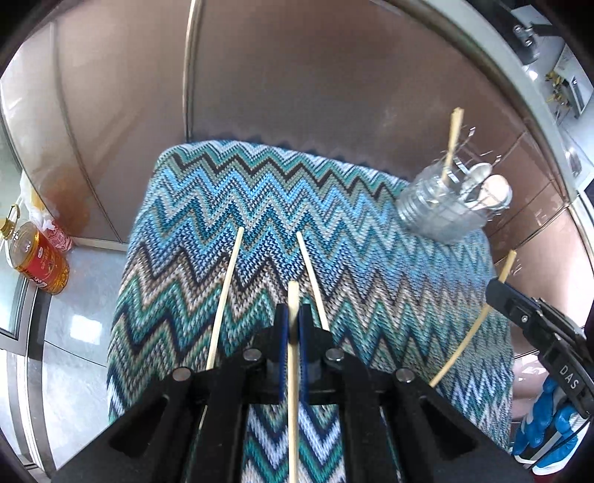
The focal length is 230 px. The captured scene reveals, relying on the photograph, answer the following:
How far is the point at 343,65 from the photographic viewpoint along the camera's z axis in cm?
20.8

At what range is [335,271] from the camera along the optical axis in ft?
0.787

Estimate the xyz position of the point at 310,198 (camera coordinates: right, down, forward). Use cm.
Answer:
(2.1, -6.5, 28.2)

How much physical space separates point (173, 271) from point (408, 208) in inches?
11.98

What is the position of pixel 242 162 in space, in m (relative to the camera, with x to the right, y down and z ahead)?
(-0.069, -0.117, 0.283)

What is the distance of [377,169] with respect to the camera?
0.367 meters

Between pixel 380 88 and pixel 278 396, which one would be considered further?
pixel 380 88

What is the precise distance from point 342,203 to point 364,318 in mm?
151

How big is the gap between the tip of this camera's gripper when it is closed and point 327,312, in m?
0.094

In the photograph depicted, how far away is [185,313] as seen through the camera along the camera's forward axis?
0.578ft

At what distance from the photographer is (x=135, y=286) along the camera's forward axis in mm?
165

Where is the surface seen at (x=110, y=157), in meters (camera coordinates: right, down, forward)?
(-0.339, -0.170, 0.293)

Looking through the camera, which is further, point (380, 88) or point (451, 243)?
point (451, 243)

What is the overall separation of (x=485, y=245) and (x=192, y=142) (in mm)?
572

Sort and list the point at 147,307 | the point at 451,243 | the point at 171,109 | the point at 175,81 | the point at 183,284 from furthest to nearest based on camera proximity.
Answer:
the point at 451,243 > the point at 171,109 > the point at 175,81 > the point at 183,284 > the point at 147,307

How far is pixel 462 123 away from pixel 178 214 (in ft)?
1.416

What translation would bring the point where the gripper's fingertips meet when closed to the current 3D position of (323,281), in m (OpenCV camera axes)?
(0.030, -0.003, 0.100)

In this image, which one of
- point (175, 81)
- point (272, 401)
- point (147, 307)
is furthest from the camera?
point (175, 81)

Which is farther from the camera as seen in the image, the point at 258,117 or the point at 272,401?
the point at 258,117

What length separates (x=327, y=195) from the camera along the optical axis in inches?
11.53

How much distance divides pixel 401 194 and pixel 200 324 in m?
0.318

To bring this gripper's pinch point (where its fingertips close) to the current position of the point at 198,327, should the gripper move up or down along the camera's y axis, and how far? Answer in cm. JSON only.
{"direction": "down", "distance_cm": 3.2}

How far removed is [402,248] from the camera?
0.934 feet

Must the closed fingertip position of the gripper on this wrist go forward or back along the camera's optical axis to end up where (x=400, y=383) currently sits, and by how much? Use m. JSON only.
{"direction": "back", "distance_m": 0.070}

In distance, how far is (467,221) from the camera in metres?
0.266

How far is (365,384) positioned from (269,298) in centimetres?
15.2

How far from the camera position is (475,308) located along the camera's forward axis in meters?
0.275
